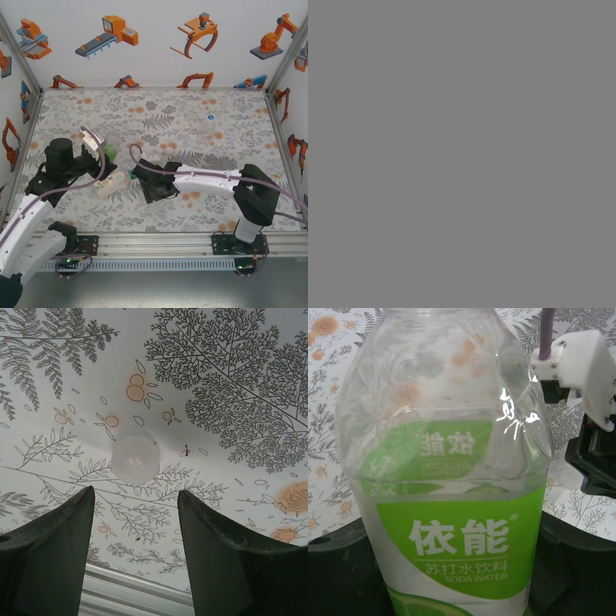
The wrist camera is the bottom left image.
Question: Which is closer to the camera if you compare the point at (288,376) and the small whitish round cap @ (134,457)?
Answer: the point at (288,376)

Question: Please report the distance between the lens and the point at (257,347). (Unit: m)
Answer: ~0.142 meters

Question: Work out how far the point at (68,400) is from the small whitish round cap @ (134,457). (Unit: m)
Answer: ~0.058 meters

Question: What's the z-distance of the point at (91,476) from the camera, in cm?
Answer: ~18.5 centimeters

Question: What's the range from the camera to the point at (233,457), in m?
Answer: ~0.175 meters

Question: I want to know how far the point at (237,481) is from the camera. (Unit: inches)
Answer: ~7.3 inches

